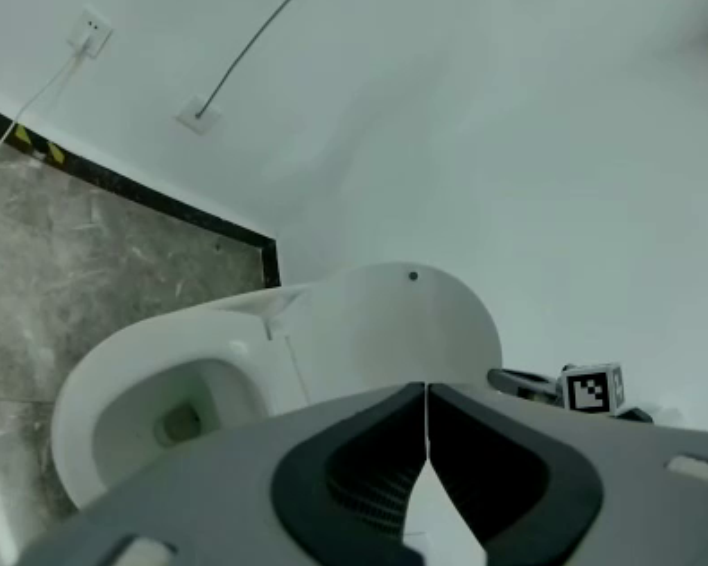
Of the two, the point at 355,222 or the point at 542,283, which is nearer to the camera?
the point at 542,283

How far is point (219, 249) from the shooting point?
43.34 inches

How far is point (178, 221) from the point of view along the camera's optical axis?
968 millimetres

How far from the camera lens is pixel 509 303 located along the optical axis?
68.2 centimetres

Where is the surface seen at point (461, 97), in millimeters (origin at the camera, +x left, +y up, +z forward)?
(-326, 615, 716)

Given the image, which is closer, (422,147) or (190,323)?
(190,323)

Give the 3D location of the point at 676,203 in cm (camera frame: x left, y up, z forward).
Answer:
(-90.6, 21.3, 40.4)

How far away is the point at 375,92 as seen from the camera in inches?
26.54

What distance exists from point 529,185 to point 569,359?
53.8cm

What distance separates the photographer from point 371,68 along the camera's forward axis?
0.602m

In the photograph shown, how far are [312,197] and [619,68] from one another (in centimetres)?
132.7

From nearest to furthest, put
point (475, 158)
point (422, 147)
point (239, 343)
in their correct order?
point (239, 343), point (475, 158), point (422, 147)

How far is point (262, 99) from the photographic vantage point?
2.101 ft

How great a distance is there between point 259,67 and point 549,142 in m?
0.879

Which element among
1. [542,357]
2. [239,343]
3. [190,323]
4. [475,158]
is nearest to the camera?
[190,323]

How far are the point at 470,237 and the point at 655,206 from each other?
1.931 feet

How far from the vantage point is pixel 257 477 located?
0.056 meters

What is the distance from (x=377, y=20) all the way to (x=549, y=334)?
93.1 cm

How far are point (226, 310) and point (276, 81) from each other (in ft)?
1.851

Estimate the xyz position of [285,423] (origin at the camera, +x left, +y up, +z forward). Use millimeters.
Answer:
(22, -42, 79)

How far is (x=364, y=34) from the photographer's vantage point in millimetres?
509

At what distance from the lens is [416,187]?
0.891 meters

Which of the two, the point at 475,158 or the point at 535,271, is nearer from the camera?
the point at 535,271
